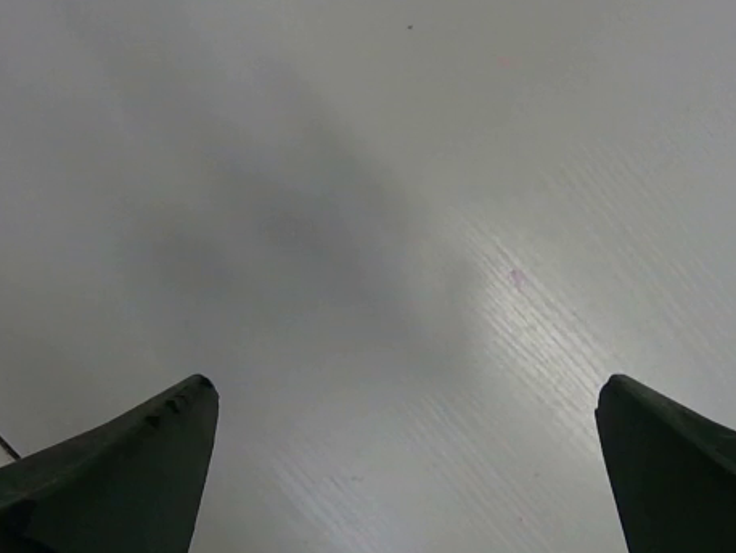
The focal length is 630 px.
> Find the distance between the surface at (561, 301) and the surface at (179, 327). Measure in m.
0.200 m
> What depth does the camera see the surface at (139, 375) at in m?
0.340 m or so.
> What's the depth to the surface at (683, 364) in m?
Somewhere near 0.320 m.
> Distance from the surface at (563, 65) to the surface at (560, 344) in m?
Close to 0.144 m.
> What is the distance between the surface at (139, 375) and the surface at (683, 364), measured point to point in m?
~0.287 m
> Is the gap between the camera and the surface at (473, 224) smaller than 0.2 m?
No
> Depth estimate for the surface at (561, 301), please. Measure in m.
That's 0.323 m.
